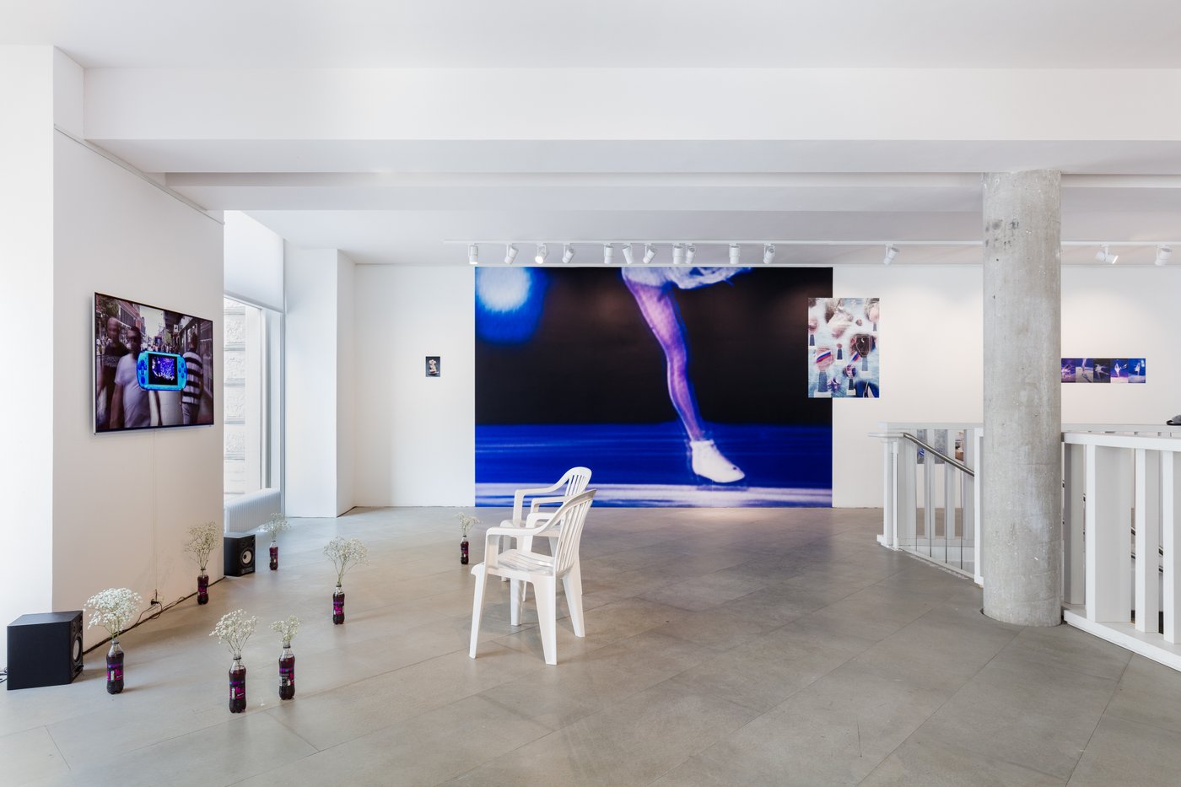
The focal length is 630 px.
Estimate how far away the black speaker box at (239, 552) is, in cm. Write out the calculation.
Opposite edges: (239, 534), (239, 576)
Physical size ≈ 35.4 cm
Size in the image = 576 - 534 = 42 px
Depth = focal length × physical size / size in the image = 630 × 35.4 / 42 = 531.0 cm
